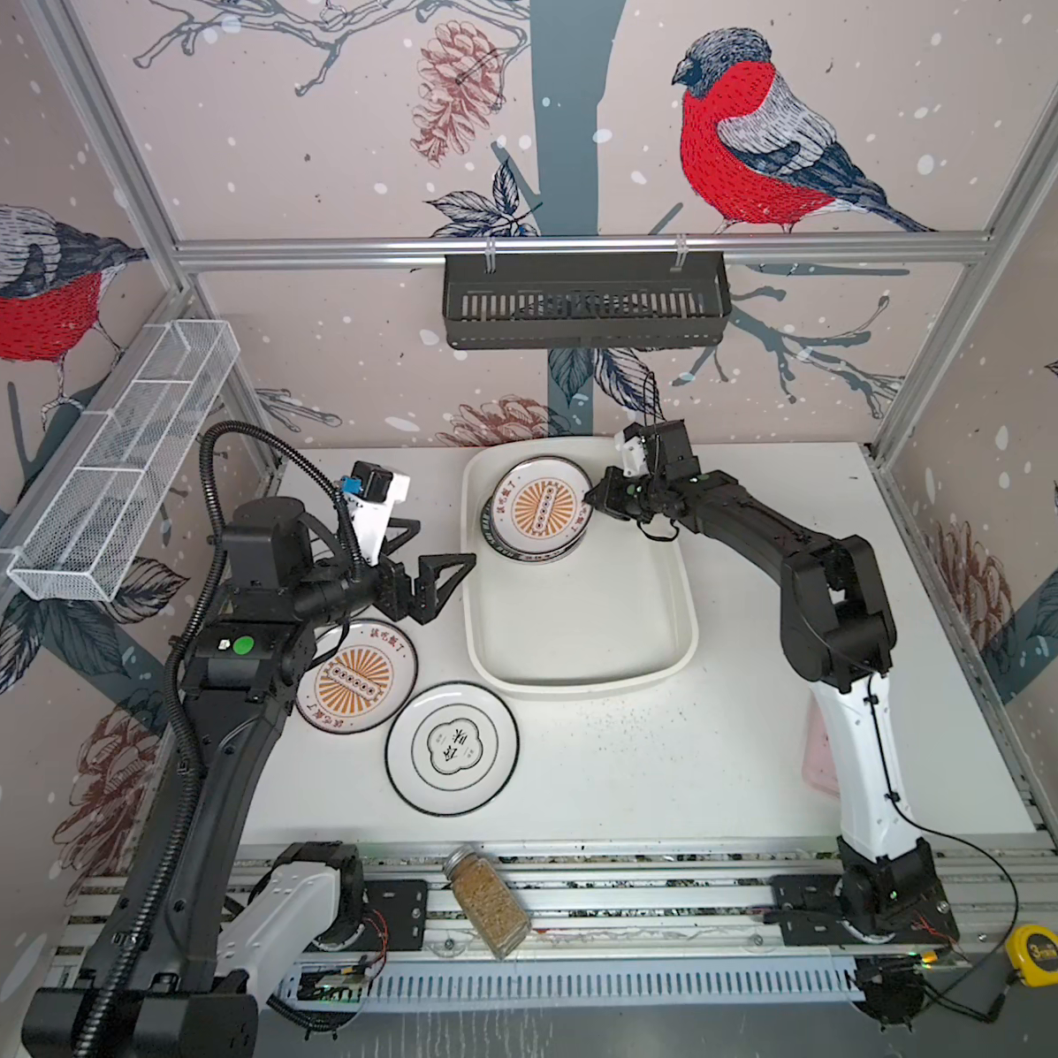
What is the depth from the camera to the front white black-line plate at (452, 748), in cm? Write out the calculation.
Edge pixels: (405, 701), (500, 796)
Physical size ≈ 18.2 cm
Size in the image = √((500 - 405)² + (796 - 701)²) = 134 px
Focal length ≈ 640 px
Distance = focal length · physical size / size in the image = 640 · 18.2 / 134 = 86.9 cm
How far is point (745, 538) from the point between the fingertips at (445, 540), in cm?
33.2
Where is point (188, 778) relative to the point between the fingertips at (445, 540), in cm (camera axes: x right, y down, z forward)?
-13.3, 14.8, -26.5
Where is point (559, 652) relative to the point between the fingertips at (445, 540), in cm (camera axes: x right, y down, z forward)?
13.0, 17.9, 25.2
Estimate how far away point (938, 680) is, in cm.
94.3
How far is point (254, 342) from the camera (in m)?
1.074
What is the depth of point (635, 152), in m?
0.883
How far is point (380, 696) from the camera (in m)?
0.923
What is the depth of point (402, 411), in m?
1.206
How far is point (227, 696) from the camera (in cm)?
47.5
